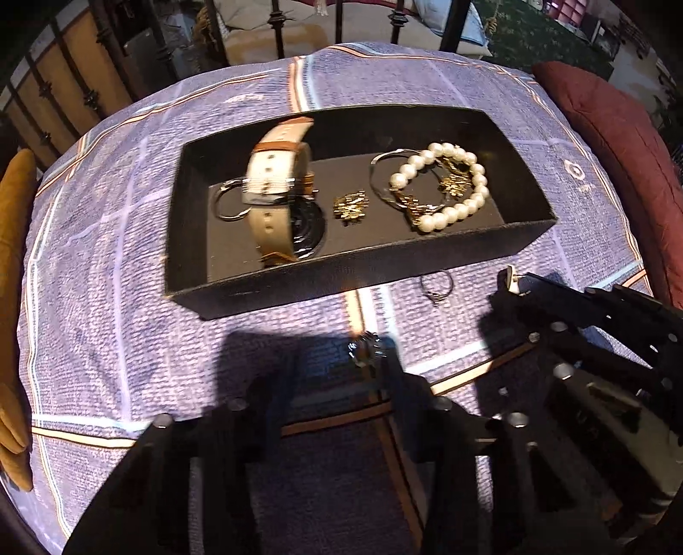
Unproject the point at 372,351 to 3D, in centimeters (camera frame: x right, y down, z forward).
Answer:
(1.5, 3.0, 12.2)

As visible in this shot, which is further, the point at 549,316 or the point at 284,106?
the point at 284,106

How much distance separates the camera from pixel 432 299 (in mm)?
134

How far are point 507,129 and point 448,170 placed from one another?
0.115 meters

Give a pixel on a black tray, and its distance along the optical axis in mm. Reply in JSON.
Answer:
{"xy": [341, 278], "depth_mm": 116}

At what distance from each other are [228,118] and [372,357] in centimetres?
21.0

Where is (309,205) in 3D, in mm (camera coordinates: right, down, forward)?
(-17, -46, 140)

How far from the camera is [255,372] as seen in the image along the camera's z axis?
0.382 ft

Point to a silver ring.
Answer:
[228, 203]

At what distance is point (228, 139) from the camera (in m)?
0.123

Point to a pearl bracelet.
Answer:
(448, 188)

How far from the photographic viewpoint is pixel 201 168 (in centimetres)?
13.5

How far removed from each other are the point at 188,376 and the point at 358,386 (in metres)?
0.086

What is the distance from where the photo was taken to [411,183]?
156 mm

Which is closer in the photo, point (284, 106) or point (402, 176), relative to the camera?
point (402, 176)

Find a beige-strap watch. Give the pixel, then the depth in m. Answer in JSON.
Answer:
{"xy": [273, 188], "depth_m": 0.090}

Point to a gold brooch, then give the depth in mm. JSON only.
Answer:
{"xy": [350, 207], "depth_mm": 143}

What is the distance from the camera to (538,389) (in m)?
0.113

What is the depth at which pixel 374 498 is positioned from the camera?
0.311 ft

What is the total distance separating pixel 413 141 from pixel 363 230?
0.080m

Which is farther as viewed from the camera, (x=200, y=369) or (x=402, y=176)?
(x=402, y=176)

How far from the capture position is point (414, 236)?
0.144 meters

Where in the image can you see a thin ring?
(435, 288)
